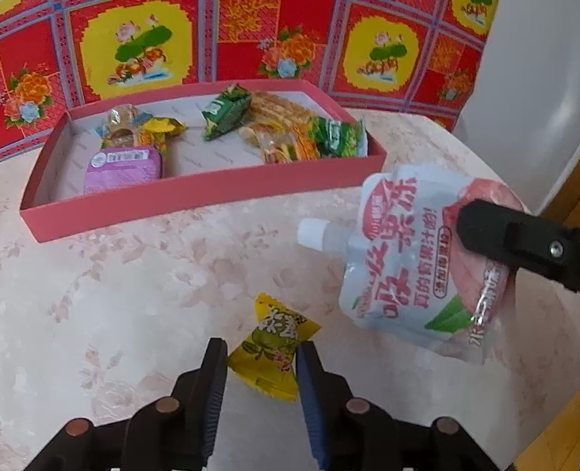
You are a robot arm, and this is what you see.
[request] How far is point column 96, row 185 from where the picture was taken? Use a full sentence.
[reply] Point column 96, row 185 sits 177 mm from the camera.
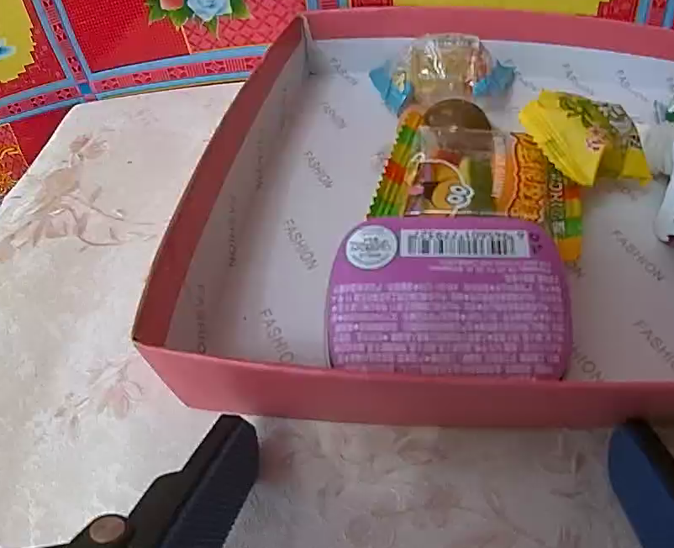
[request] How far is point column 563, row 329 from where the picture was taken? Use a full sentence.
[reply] Point column 563, row 329 sits 109 mm from the camera.
